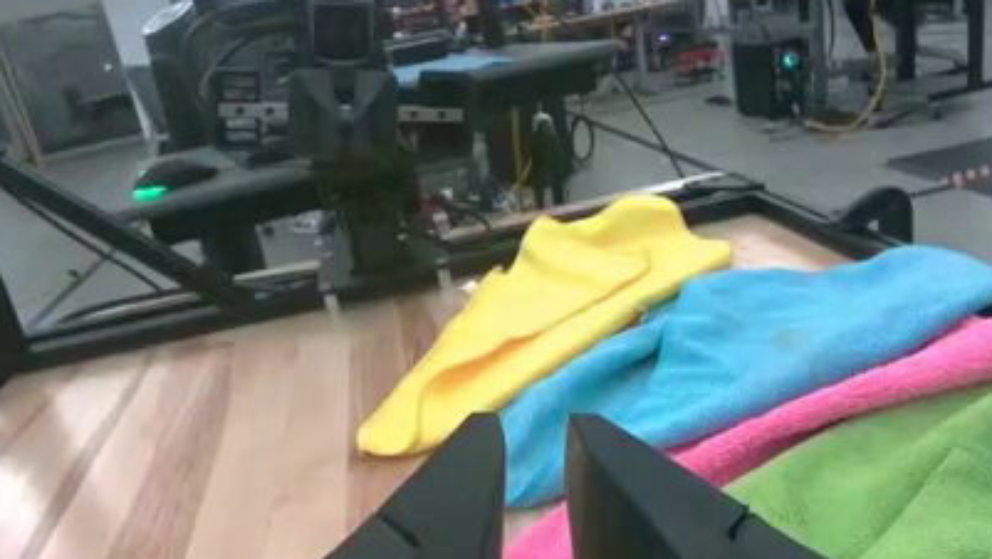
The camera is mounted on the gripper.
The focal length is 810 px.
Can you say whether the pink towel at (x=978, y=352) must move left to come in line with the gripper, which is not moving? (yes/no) yes
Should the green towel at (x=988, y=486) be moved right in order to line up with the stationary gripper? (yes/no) no
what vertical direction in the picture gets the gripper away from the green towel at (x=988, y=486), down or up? up
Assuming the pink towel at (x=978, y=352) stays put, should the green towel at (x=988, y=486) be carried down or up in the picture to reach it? up
